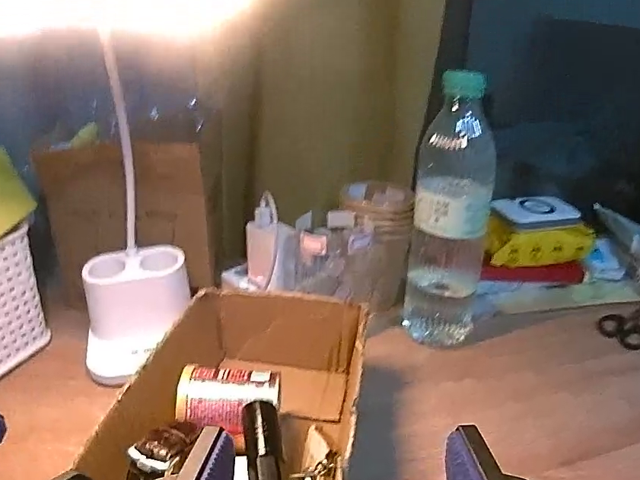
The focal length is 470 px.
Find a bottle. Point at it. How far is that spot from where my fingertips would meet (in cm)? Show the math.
Where the fingertips would meet: pixel (343, 440), depth ≈ 12.9 cm
Bottle: pixel (450, 210), depth ≈ 34.4 cm
Ahead = object depth − fingertip depth = 34.4 − 12.9 = 21.5 cm
Right of the fingertips ≈ 8.2 cm
Down from the fingertips ≈ -11.3 cm
Distance = √(ahead² + right² + down²) = √(21.5² + 8.2² + (-11.3)²) = 25.6 cm
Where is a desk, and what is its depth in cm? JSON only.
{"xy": [613, 423], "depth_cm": 32.9}
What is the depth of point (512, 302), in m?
0.479
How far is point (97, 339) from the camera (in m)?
0.369
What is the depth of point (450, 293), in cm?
38.7
